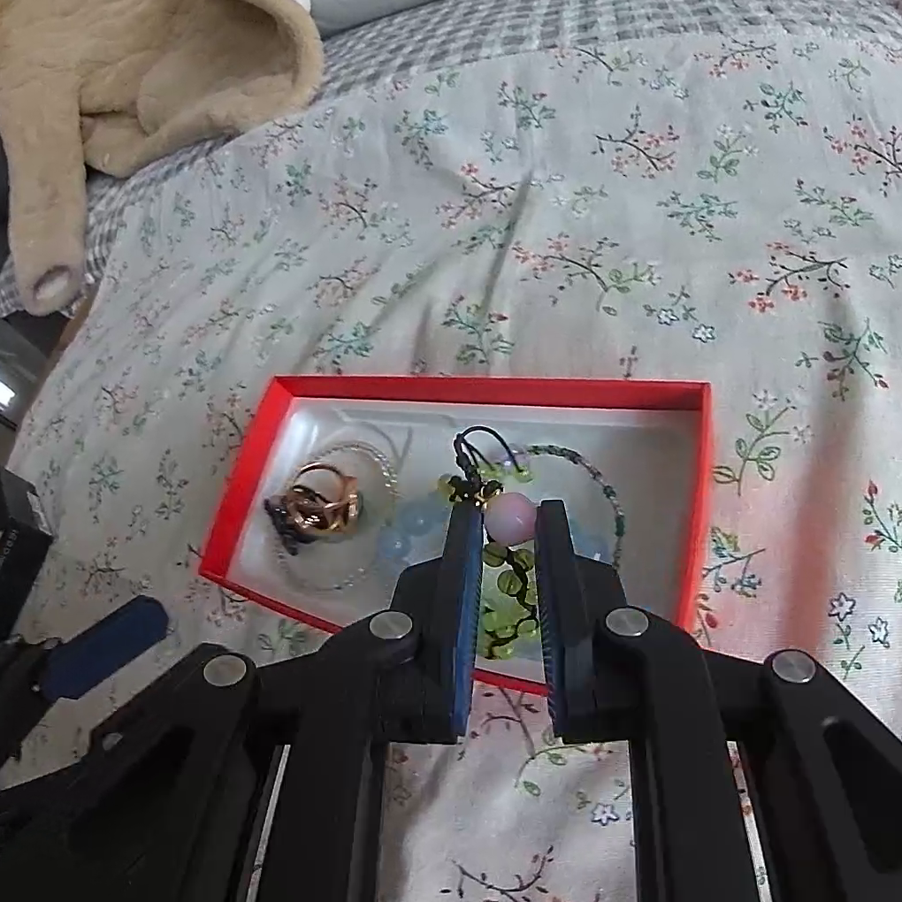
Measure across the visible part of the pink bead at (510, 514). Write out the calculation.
True size ≈ 1.3 cm
Endpoints: (510, 492), (510, 546)
Size in the image = 546 - 492 = 54 px
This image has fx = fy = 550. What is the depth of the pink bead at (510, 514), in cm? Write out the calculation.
Distance = focal length * true size / size in the image = 550 * 1.3 / 54 = 13.2 cm
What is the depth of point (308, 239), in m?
0.41
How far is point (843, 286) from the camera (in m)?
0.21
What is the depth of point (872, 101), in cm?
26.2
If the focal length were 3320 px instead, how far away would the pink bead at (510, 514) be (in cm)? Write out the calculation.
Distance = focal length * true size / size in the image = 3320 * 1.3 / 54 = 79.9 cm
